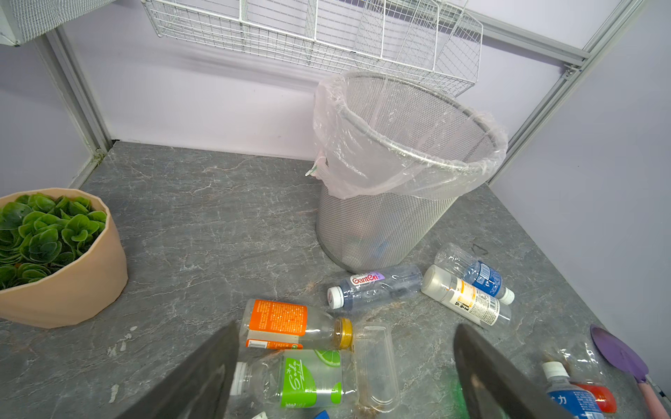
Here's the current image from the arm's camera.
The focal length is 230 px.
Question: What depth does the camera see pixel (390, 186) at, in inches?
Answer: 11.7 inches

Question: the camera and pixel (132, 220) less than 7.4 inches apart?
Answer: no

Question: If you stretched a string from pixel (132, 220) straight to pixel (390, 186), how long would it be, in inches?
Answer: 18.2 inches

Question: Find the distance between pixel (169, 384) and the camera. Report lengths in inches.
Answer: 2.5 inches

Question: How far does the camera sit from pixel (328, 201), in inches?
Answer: 16.5 inches

